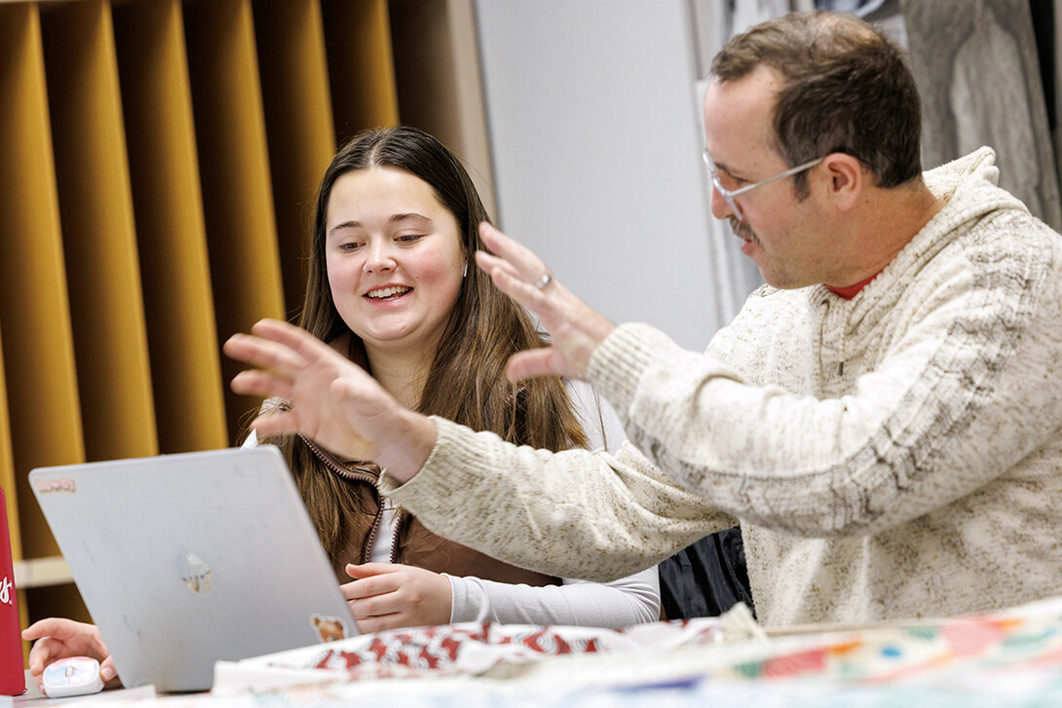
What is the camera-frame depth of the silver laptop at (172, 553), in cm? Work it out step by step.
Opposite edges: (112, 461), (205, 691)
Real size across the view ≈ 21.0 cm
Apparent size = √((205 − 112)² + (691 − 461)²) = 248 px
Focal length ≈ 2820 px
Depth = focal length × real size / apparent size = 2820 × 21.0 / 248 = 238.8 cm
